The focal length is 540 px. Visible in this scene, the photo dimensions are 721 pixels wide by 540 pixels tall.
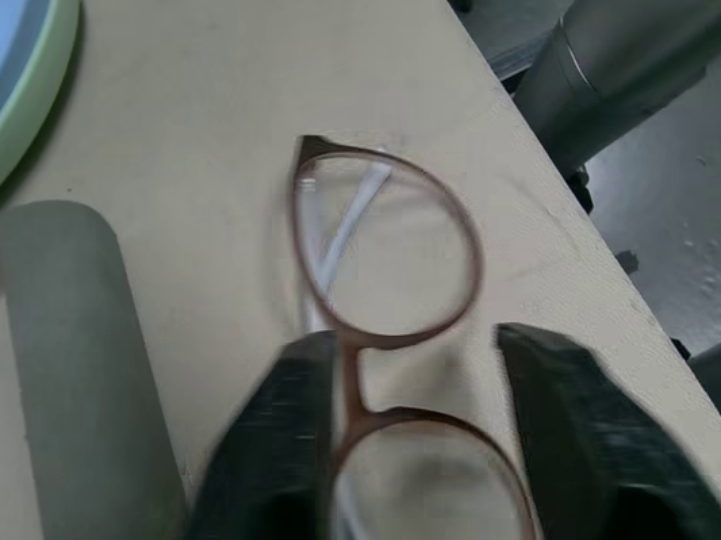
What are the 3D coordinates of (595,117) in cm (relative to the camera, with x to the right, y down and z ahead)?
(18.4, -11.9, 41.8)

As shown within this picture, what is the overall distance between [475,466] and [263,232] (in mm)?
78

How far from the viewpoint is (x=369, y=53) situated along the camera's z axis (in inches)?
6.04

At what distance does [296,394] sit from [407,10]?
124mm

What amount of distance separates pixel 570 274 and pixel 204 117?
11.1cm

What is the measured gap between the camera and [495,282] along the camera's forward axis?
12.7cm

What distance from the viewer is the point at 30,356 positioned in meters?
0.123

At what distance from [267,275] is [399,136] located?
5.1cm

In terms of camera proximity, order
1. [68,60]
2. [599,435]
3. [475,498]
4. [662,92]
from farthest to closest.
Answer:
[662,92] → [68,60] → [475,498] → [599,435]

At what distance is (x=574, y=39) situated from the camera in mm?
372

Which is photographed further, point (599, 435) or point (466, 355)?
point (466, 355)

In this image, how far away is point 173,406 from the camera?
5.19 inches

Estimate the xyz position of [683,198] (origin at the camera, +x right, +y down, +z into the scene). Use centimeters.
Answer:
(53.7, -11.9, 88.1)

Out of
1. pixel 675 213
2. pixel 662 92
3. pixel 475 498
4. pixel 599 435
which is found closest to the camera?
pixel 599 435

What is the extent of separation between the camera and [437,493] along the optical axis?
0.114 m

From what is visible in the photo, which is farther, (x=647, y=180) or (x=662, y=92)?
(x=647, y=180)

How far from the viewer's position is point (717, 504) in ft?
0.205

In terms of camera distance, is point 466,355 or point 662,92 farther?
point 662,92

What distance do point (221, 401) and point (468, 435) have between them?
5.9cm

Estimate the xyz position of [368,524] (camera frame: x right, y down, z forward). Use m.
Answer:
(0.002, 0.056, 0.115)

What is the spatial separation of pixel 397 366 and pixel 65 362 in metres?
0.079

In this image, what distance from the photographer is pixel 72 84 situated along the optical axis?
0.566ft

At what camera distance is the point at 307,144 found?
5.82 inches
